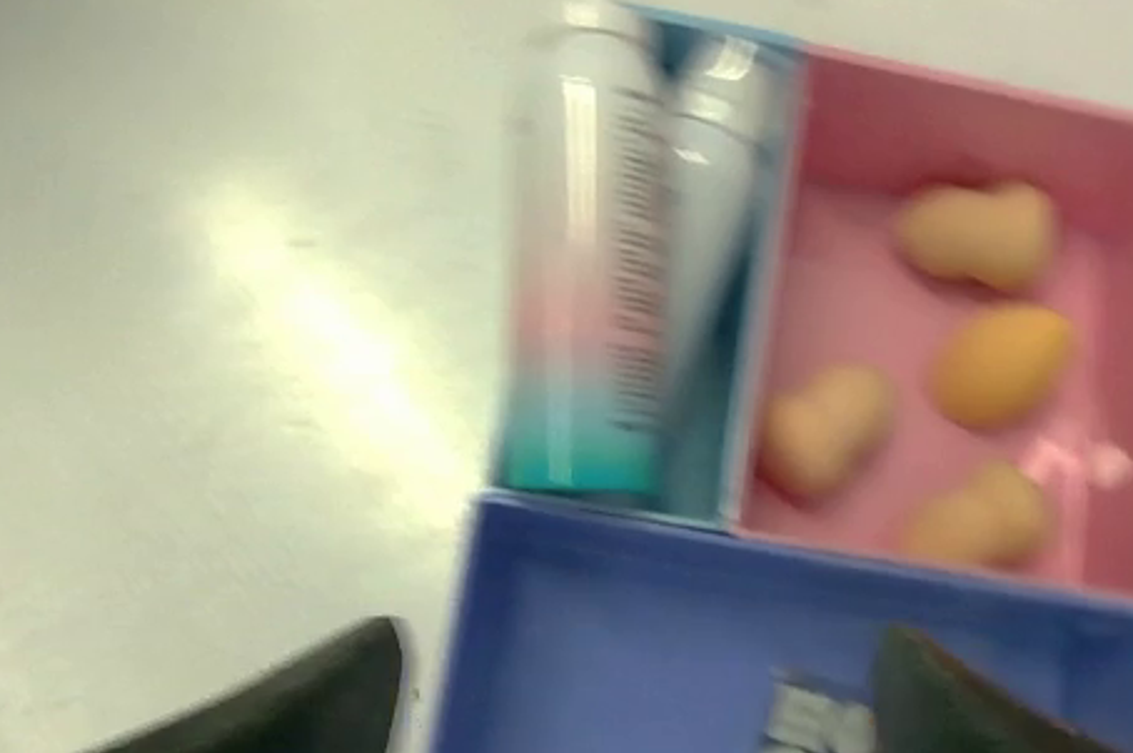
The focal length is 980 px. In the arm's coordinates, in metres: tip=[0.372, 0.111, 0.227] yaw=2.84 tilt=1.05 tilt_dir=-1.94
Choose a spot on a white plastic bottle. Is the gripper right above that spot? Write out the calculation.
White plastic bottle: pixel (590, 148)
Going straight down, the gripper lands at: (591, 675)
Gap right in the picture ≈ -0.006 m
Gap up in the picture ≈ 0.141 m
Picture right, in the arm's axes = (cos(yaw), sin(yaw)) = (cos(2.84), sin(2.84)) = (-0.955, 0.297)
Picture up, in the arm's axes = (-sin(yaw), cos(yaw)) = (-0.297, -0.955)
Move = gap right · picture right + gap up · picture up = -0.006 · (-0.955, 0.297) + 0.141 · (-0.297, -0.955) = (-0.036, -0.136) m
New position = tip + move = (0.372, 0.111) + (-0.036, -0.136) = (0.336, -0.025) m
Distance to move = √((-0.036)² + (-0.136)²) = 0.141 m
Lined up (within 0.02 m)? 0.141 ≥ 0.02, so no
